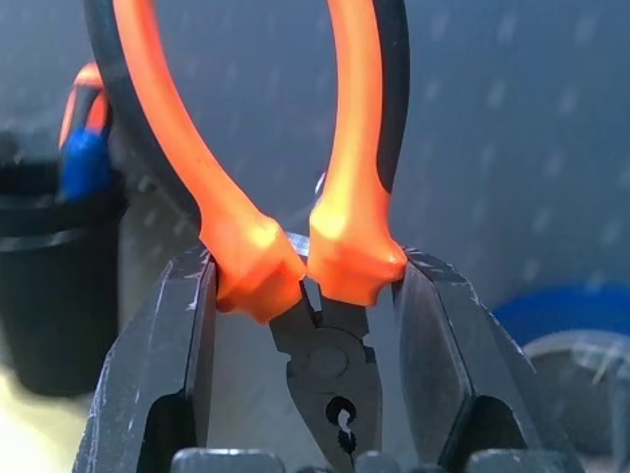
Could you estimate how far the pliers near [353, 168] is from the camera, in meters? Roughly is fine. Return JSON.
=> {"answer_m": 0.10}
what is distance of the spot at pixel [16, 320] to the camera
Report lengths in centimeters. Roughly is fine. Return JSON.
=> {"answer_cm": 25}
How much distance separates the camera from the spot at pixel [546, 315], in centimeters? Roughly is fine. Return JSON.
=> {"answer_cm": 23}
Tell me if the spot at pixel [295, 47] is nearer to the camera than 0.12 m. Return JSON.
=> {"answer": false}
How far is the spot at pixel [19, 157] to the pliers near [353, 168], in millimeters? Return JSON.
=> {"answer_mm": 354}
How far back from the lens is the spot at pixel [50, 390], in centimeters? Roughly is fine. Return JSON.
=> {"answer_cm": 27}
